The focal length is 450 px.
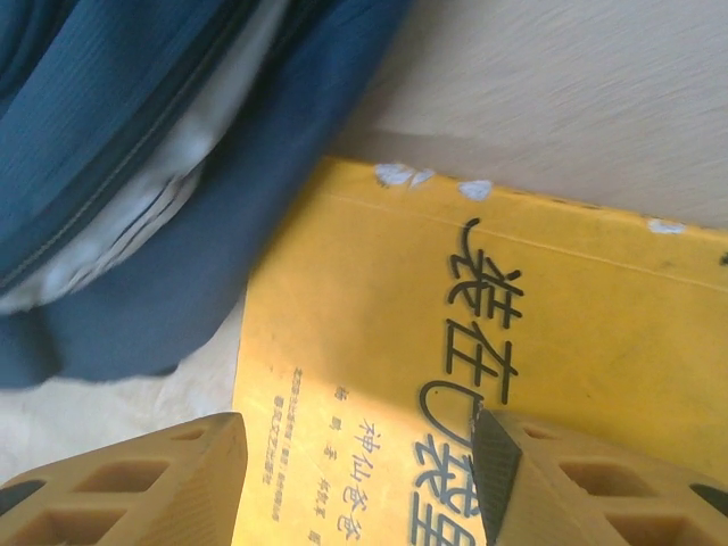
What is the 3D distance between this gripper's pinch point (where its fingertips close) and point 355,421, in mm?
12

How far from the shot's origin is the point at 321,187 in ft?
0.329

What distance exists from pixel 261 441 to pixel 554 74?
0.112m

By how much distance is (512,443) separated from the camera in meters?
0.076

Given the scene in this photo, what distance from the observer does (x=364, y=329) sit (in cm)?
10.0

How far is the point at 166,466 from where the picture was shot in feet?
0.227

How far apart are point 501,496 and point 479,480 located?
13 millimetres

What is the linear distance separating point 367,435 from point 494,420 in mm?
32

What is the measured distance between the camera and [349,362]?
103 mm

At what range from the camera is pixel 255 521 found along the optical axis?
128 millimetres

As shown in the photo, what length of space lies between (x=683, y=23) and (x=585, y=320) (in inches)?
2.06

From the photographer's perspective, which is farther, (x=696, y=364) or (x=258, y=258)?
(x=258, y=258)

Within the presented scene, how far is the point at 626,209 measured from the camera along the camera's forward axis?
0.271 feet

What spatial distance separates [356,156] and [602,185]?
0.177 ft

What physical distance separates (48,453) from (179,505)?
0.707 ft

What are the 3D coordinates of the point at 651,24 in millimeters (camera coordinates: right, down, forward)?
(50, -42, 77)

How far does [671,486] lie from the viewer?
62 millimetres

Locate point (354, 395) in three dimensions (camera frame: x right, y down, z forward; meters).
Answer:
(-0.002, 0.029, 0.104)

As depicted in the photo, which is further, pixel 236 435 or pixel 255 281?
pixel 255 281

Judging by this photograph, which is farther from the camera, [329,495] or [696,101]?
[329,495]

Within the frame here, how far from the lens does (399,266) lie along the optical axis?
9.4cm

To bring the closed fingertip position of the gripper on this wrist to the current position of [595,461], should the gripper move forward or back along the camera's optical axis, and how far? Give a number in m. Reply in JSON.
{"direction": "back", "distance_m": 0.023}

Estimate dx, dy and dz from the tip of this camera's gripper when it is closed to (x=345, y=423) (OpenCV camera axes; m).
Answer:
(-0.005, 0.003, 0.013)

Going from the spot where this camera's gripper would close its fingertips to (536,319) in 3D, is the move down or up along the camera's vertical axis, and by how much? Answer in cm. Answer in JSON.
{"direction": "up", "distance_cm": 2.5}

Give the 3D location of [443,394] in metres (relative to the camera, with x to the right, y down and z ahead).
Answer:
(0.017, 0.026, 0.093)
